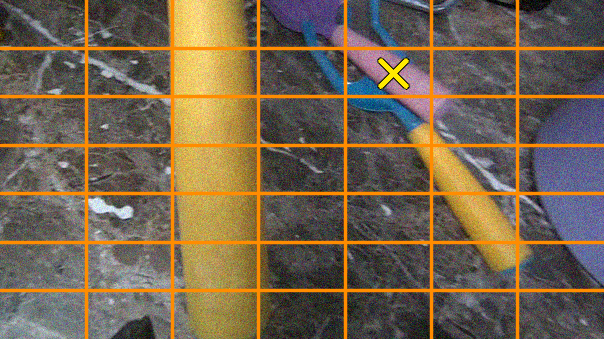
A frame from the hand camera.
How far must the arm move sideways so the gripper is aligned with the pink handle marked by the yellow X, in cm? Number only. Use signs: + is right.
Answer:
8.2
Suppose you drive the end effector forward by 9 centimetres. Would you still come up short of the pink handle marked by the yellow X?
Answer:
Yes.
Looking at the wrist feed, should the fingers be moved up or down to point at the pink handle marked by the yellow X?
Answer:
up
